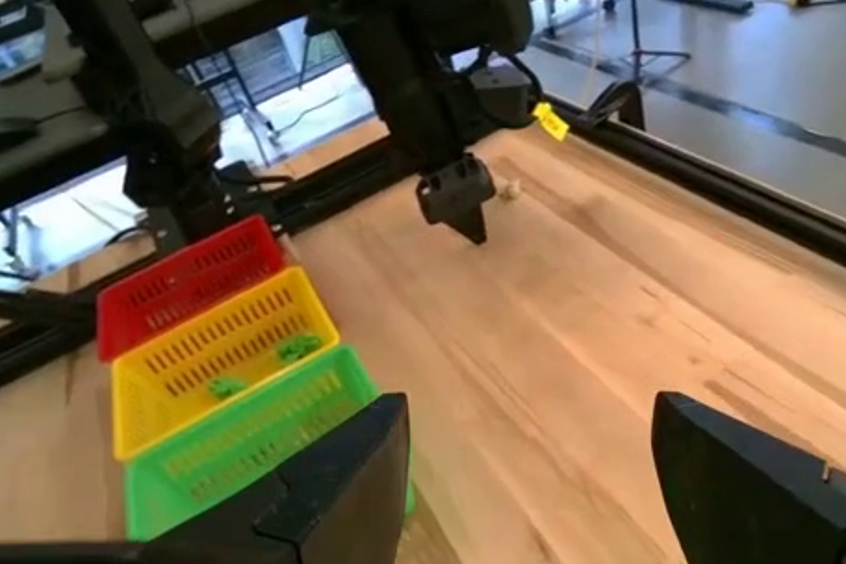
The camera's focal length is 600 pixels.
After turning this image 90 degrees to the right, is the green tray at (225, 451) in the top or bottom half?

top

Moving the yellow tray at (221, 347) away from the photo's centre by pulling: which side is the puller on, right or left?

left

